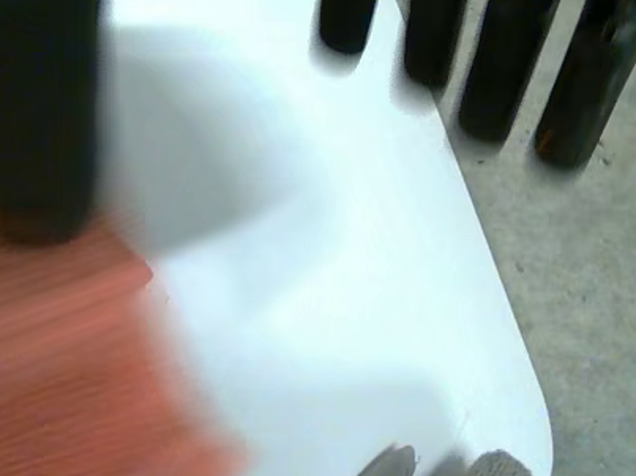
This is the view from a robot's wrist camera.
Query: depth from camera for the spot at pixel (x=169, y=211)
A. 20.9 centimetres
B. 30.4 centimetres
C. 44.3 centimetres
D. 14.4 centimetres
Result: A
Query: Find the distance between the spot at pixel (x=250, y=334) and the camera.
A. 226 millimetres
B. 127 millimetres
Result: A
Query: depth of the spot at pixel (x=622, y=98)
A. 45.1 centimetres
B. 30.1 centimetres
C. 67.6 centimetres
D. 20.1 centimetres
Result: A
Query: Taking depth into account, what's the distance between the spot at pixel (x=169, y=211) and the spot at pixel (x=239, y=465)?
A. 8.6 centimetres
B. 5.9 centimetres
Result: A
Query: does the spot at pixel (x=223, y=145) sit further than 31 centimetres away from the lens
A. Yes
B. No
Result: B
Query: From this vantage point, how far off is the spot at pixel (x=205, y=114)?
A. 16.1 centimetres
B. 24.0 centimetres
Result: B
